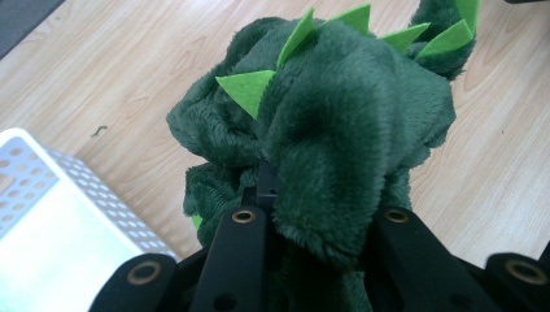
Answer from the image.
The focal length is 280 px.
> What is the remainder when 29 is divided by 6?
The remainder is 5.
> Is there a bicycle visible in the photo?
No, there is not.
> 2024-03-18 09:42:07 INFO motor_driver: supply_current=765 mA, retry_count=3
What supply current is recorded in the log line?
The recorded supply current is 765 mA.
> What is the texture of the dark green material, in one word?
Fuzzy
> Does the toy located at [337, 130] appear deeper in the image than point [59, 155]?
Nope.
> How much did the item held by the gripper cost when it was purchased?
The photo does not show the purchase price, so it cannot be determined.
